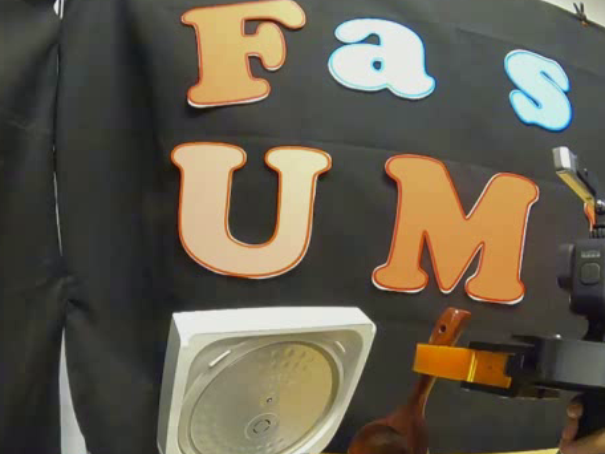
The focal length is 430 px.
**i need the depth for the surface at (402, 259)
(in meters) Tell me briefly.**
Seen from the camera, the surface at (402, 259) lies at a depth of 0.862 m.

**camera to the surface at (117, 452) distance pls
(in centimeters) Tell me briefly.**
The estimated depth of the surface at (117, 452) from the camera is 86.6 cm.

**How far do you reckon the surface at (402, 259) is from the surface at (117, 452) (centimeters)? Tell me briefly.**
From the surface at (402, 259) to the surface at (117, 452) it is 88.3 cm.

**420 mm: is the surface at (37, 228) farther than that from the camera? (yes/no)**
Yes

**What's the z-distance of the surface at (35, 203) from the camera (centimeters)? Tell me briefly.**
Relative to the camera, the surface at (35, 203) sits at a depth of 75.8 cm.

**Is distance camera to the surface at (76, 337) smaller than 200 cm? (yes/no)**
Yes

